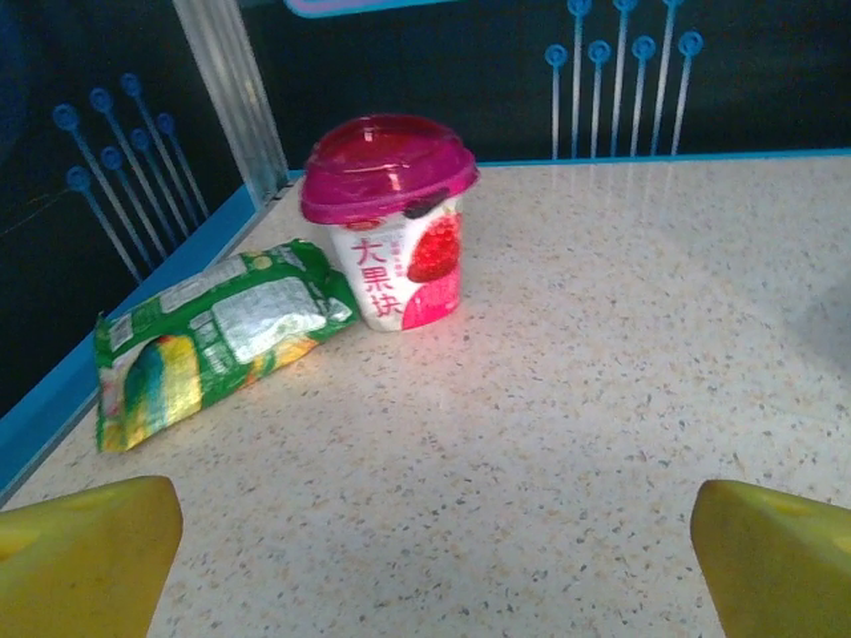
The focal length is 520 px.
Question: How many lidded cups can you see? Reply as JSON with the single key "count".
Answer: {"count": 1}

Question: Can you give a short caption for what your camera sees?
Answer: Packaged snack and lidded cup on a speckled surface

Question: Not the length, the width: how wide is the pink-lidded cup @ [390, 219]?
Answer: ~90 mm.

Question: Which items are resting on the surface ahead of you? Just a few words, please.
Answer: a green packet, a pink-lidded cup

